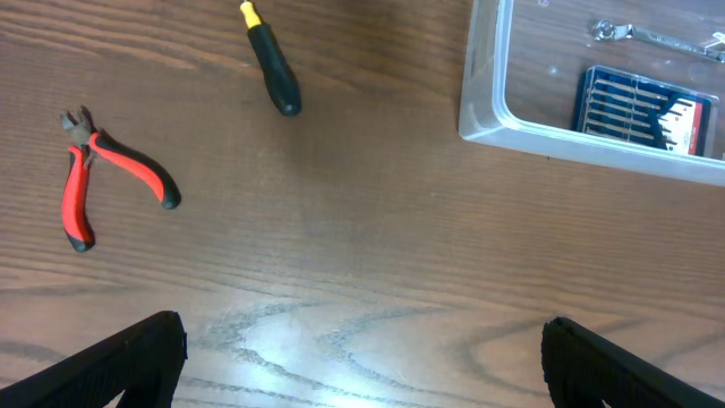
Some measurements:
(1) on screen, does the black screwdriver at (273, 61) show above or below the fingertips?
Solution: above
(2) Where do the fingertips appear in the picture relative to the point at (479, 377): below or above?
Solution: above
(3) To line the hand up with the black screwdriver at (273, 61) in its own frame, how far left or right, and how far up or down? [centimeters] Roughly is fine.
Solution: 7 centimeters left; 5 centimeters up
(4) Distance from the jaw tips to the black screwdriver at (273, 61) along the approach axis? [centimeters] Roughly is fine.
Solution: 25 centimeters
